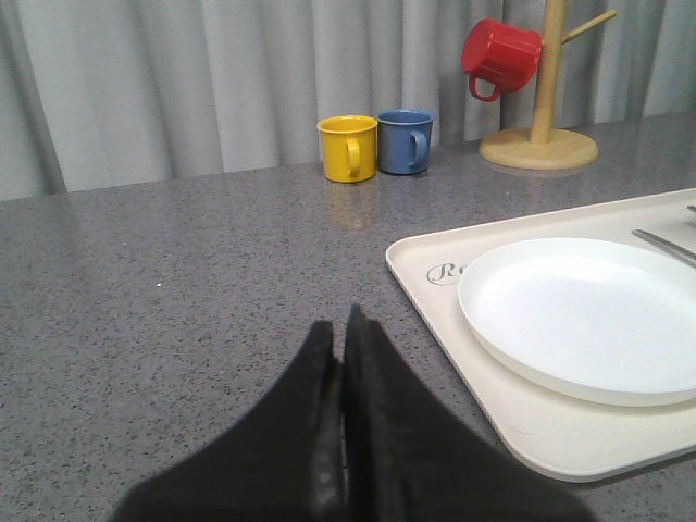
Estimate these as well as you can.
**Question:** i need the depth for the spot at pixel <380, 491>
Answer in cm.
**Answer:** Approximately 7.0 cm

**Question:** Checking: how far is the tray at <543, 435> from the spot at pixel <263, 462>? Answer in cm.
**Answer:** Approximately 27.1 cm

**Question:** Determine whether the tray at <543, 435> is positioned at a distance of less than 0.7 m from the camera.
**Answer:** Yes

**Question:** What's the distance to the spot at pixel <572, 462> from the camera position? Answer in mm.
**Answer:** Approximately 280 mm

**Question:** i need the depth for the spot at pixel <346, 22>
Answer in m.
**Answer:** Approximately 0.681 m

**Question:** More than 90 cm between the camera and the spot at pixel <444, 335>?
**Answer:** No

